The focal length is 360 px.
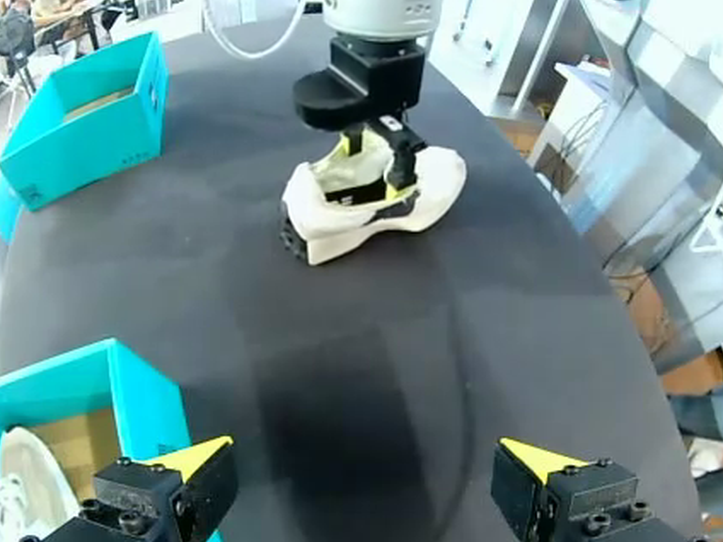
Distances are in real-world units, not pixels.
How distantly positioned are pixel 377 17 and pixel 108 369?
14.03 inches

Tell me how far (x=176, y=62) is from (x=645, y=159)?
1.155 metres

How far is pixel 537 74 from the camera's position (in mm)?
1798

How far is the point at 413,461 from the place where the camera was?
0.337 m

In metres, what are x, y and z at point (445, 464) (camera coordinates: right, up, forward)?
(0.090, -0.204, 0.337)

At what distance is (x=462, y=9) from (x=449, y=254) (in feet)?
10.807

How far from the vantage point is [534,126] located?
1990mm

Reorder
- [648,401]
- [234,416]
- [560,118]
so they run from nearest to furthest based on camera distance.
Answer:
[234,416], [648,401], [560,118]

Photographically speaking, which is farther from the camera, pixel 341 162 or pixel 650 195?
pixel 650 195

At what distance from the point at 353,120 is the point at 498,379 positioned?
325 millimetres

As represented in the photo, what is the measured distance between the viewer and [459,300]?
1.459 feet

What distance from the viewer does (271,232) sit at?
1.553 ft

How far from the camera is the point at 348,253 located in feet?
1.531

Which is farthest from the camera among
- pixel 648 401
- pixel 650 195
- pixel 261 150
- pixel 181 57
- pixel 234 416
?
pixel 181 57

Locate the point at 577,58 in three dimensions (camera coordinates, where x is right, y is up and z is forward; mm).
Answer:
(1328, 1382, 1682)

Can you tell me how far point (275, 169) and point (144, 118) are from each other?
0.244 metres

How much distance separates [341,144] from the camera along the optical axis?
1.399 feet

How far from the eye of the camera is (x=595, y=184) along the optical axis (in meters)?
0.742

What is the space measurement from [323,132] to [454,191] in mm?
259

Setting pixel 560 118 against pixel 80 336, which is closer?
pixel 80 336

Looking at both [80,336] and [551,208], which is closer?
[80,336]

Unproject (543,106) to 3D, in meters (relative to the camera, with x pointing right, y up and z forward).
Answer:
(1.261, 1.196, 2.132)

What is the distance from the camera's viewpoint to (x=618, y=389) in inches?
15.60
